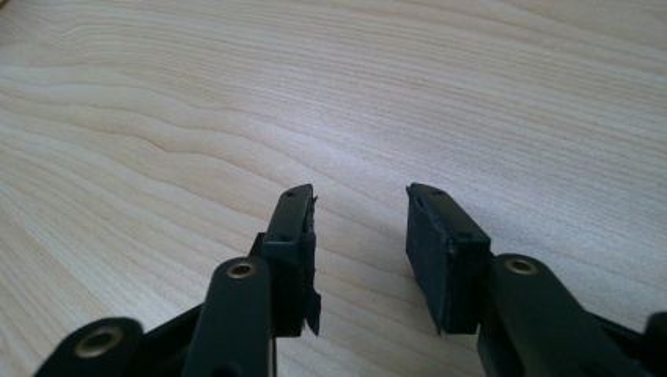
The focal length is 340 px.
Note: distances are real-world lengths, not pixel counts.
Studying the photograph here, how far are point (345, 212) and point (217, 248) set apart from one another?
5.4 centimetres

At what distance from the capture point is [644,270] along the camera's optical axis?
0.101 meters

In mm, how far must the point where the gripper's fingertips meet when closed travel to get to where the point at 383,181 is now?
27

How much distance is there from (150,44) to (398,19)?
5.97 inches

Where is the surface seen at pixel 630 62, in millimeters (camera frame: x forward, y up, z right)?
(128, 48, 113)

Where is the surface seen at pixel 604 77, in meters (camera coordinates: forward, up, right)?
(0.128, 0.042, 0.103)

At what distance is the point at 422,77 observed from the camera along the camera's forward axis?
0.489 feet

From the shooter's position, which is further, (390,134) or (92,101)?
(92,101)

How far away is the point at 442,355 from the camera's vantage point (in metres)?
0.105

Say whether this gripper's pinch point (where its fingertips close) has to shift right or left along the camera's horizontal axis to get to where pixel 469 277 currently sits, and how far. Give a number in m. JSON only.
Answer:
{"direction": "right", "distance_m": 0.020}

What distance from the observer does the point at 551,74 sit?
0.134m

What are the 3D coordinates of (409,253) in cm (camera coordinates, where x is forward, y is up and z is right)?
(12.1, -2.3, 2.8)

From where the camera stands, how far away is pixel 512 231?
11.5 centimetres

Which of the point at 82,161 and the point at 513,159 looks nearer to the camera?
the point at 513,159

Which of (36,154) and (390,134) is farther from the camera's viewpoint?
(36,154)

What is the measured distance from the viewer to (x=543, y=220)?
0.114 meters

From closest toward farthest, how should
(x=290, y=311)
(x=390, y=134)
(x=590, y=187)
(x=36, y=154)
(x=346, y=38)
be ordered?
(x=290, y=311) < (x=590, y=187) < (x=390, y=134) < (x=346, y=38) < (x=36, y=154)

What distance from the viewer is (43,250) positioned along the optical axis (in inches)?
6.36

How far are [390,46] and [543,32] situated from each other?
0.064 m

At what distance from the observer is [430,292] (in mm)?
85

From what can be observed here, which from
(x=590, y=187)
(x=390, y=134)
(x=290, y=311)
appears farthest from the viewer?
(x=390, y=134)

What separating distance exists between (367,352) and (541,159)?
0.091 metres

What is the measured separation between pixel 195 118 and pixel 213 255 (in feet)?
0.245

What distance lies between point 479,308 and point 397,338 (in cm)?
4.3

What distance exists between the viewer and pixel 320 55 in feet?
0.556

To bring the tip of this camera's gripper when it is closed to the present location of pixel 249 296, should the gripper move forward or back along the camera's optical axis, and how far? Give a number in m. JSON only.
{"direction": "back", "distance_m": 0.050}

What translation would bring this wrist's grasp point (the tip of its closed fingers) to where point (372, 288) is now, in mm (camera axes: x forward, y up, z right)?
(6, -26, 5)
